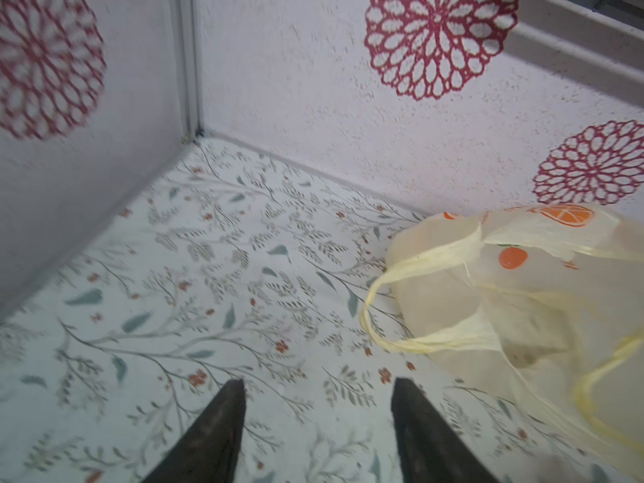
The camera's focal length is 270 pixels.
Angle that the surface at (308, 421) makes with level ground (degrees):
0
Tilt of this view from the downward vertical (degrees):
43
